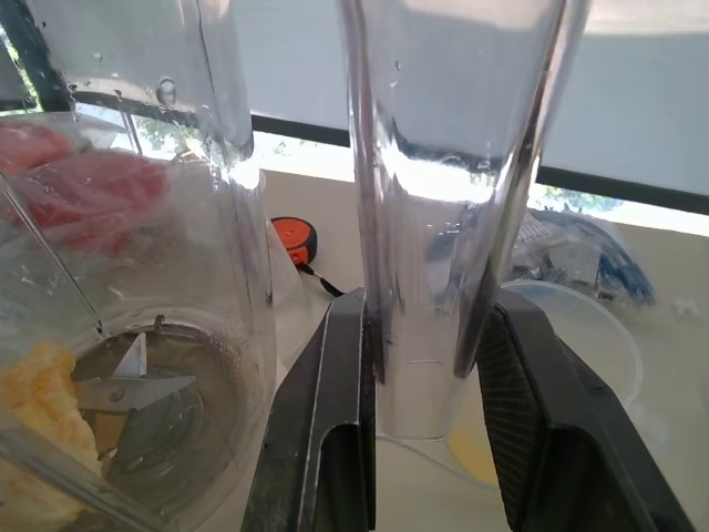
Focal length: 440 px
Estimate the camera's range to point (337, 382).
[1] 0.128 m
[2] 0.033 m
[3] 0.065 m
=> [3] 0.065 m
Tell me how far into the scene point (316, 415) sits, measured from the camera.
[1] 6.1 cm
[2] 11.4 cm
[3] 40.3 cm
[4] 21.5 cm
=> [1] 6.1 cm
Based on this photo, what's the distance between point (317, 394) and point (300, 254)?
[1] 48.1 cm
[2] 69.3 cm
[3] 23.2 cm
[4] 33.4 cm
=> [4] 33.4 cm
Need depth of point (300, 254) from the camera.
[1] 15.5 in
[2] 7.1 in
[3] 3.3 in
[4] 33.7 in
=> [1] 15.5 in
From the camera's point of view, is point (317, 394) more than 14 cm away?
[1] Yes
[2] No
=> [2] No
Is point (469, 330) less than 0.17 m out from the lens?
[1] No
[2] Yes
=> [2] Yes
